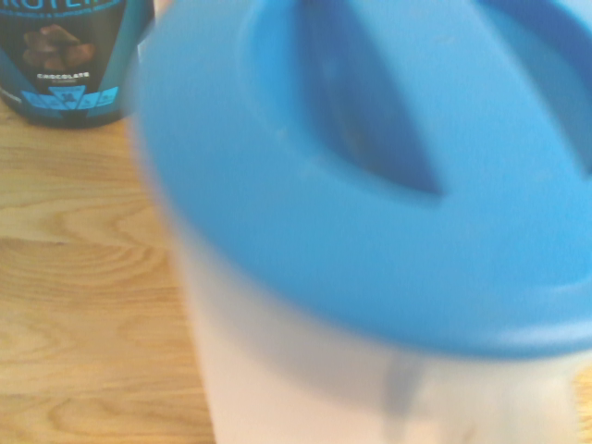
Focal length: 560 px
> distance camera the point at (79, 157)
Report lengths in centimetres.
roughly 41.8 cm
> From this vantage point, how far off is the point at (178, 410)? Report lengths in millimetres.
roughly 323 mm
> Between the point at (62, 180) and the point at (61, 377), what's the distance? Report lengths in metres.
roughly 0.147 m
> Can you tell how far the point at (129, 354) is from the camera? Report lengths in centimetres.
roughly 33.8 cm
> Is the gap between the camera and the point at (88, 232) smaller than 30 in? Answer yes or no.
yes
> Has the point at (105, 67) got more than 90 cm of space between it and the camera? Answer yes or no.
no
